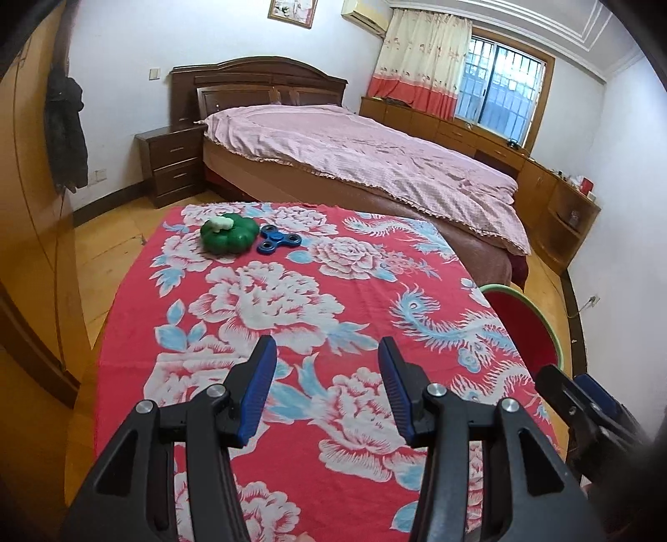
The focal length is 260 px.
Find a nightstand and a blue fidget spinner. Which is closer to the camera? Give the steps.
Nightstand: pixel (171, 169), depth ~ 135.5 cm
Blue fidget spinner: pixel (278, 242), depth ~ 39.0 cm
Comparison: 39.0 < 135.5
Closer: blue fidget spinner
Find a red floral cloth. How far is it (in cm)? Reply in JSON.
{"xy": [292, 317], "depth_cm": 29.4}
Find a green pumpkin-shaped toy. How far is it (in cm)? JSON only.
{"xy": [228, 236], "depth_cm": 35.0}
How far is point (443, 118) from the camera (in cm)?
261.1
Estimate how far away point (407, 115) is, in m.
2.723
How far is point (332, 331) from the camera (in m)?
0.288
